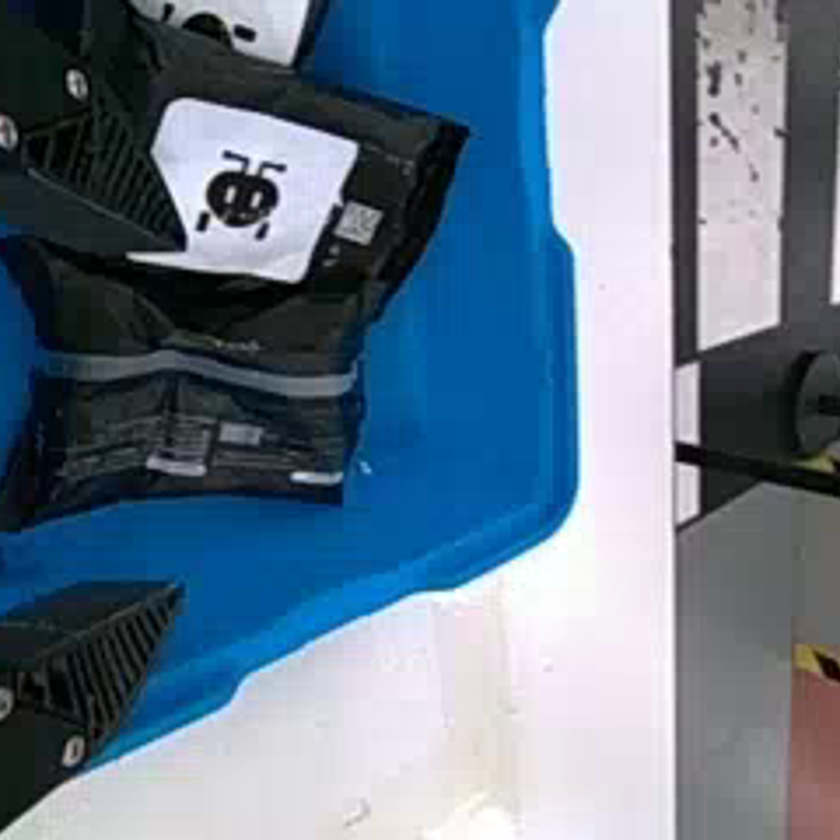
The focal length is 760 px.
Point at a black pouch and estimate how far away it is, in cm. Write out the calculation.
Position in the image: (197, 379)
Opposite edges: (36, 385), (361, 394)
Span in the image = sqrt((361 - 36)^2 + (394 - 385)^2) = 325 px
True span ≈ 10.3 cm
Depth = focal length * true span / span in the image = 760 * 10.3 / 325 = 24.1 cm
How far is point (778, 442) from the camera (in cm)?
223.0
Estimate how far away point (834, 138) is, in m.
2.16
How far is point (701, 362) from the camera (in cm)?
189.4
